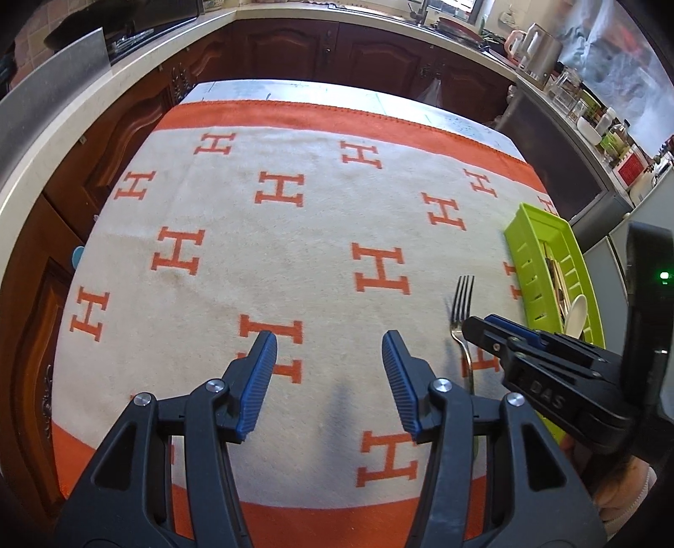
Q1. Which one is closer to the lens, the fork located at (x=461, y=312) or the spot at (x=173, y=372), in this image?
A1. spot at (x=173, y=372)

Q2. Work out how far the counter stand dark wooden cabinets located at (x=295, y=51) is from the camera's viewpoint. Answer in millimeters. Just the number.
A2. 653

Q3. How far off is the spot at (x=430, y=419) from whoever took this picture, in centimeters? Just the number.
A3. 6.7

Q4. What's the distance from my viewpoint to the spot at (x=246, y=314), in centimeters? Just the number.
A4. 18.0

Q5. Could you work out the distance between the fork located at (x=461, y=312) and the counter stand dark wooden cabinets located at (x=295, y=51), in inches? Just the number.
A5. 36.2

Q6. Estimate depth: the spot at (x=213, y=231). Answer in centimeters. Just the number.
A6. 20.7

